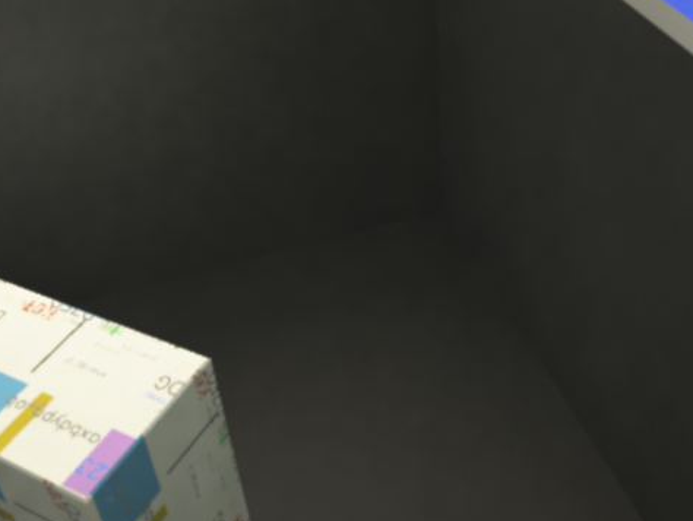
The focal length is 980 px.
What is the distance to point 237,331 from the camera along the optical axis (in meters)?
0.545

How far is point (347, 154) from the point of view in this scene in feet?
1.860

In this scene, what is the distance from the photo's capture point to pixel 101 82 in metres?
0.495

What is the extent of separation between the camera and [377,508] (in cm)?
44.9

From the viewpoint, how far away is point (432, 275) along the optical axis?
56.8 cm

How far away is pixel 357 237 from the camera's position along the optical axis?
0.600 metres
